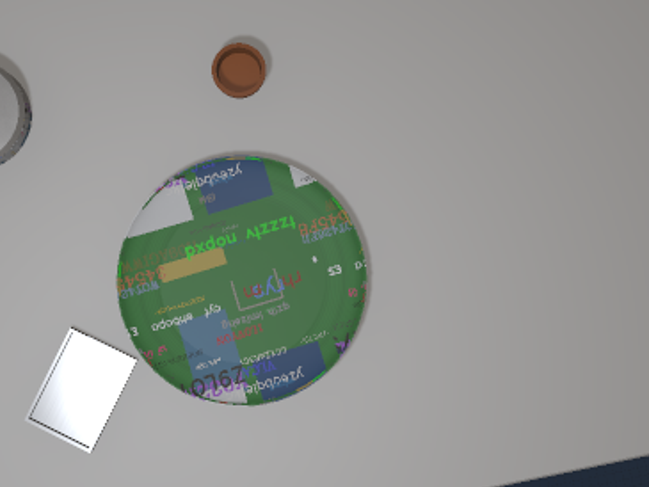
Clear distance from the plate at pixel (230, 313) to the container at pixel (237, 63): 5 centimeters
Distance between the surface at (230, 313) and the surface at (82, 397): 13 centimeters
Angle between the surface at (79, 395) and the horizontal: 0°
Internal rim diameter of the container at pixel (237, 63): 4 centimeters
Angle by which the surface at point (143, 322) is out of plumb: 70°
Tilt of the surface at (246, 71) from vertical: 90°
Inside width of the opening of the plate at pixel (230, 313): 20 centimeters
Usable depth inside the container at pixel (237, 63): 2 centimeters
